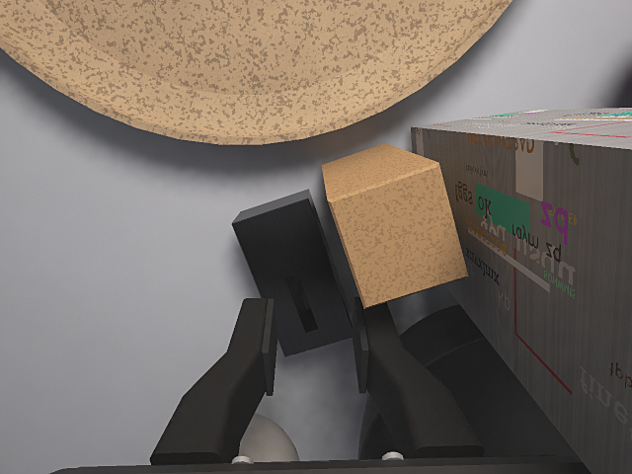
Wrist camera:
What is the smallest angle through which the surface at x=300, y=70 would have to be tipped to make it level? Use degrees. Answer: 0
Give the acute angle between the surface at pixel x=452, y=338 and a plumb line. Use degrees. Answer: 8
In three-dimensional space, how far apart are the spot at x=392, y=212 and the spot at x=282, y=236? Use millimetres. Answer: 77
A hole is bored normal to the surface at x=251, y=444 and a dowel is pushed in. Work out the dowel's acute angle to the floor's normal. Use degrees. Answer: 77
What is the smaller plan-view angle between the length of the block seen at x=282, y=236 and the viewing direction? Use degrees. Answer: 17
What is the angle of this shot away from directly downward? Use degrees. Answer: 16
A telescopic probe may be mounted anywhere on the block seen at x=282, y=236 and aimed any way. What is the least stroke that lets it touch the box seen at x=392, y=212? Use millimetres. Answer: 9
